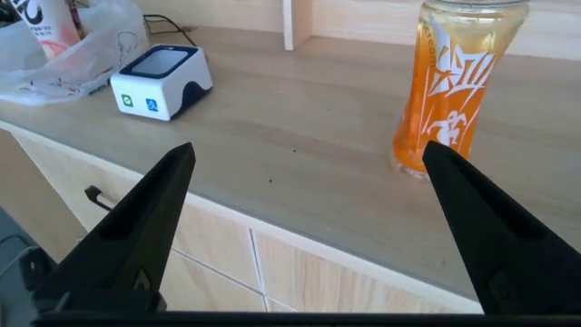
Determine the distance from point (71, 170) to point (199, 293). Measure in centimetres. No need to be exact.
I get 28 centimeters.

I want the depth gap: how far behind point (83, 155) is point (199, 293)? Measure in centimetres. No need to be exact.
It's 15 centimeters farther away.

Camera-wise, point (359, 88) or point (161, 138), which is closer?
Going with point (161, 138).

Need the closer of point (71, 170) and point (351, 138) to the camera.
point (351, 138)

Find the depth of point (43, 163). Measure in centimetres. No need to be exact.
It's about 48 centimeters away.

What's the length of the vector from point (161, 138) to point (83, 155)? Measure in centimetres. No need to be exact.
10 centimeters

